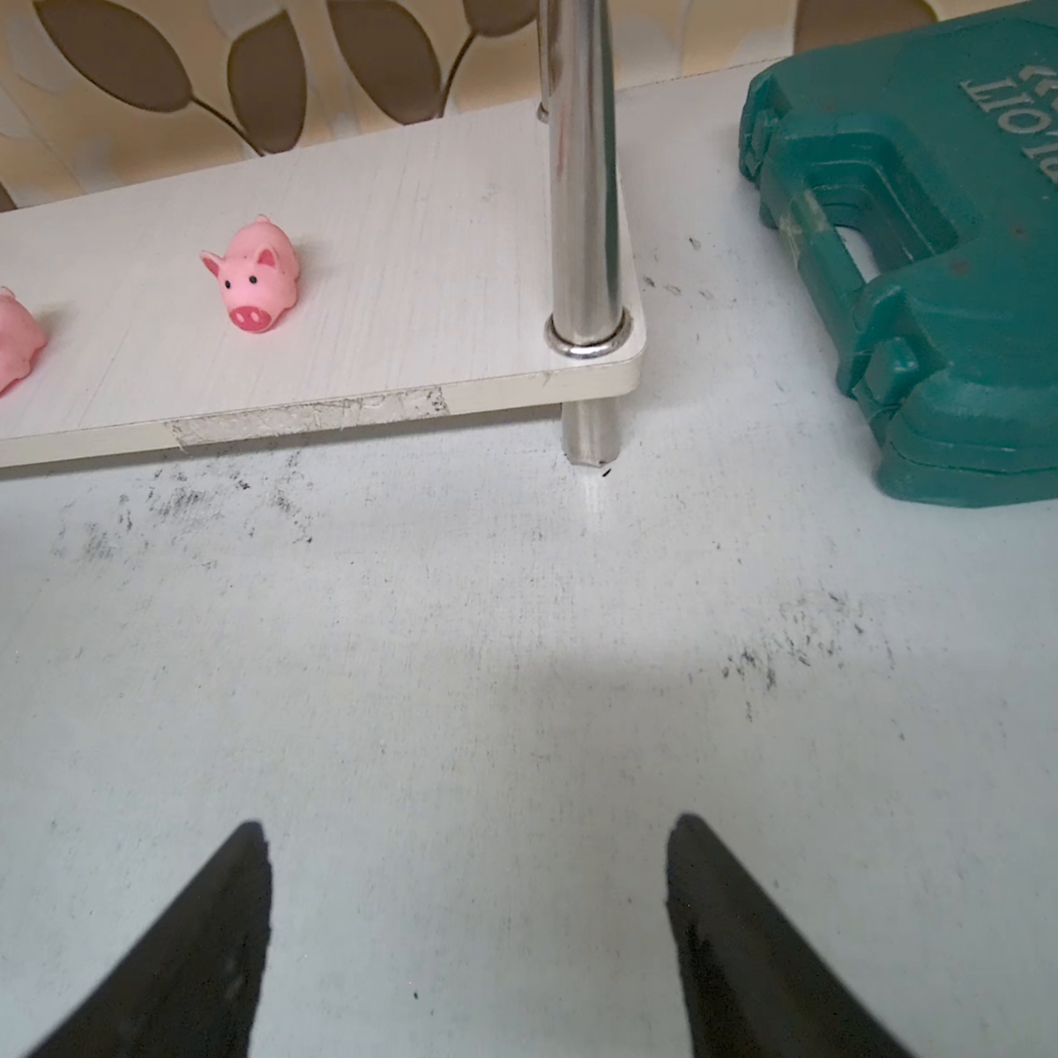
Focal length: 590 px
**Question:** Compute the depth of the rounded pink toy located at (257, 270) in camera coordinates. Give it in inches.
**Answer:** 10.0 in.

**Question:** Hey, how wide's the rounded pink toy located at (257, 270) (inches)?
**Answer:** 1.5 in.

